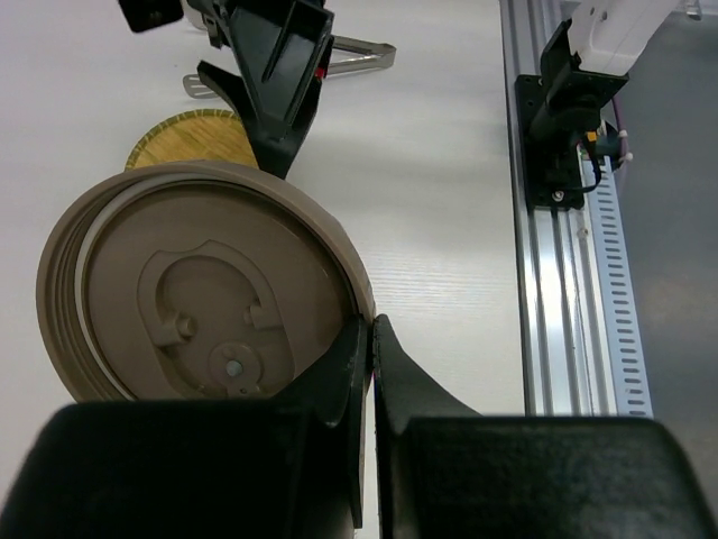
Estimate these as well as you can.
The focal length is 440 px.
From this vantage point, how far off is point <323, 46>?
26.1 cm
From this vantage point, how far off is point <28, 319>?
44.3 cm
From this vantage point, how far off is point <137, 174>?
13.2 cm
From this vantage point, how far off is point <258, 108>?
25.7 cm
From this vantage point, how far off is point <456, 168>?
54.3 cm
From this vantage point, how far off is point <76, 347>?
15.4 cm
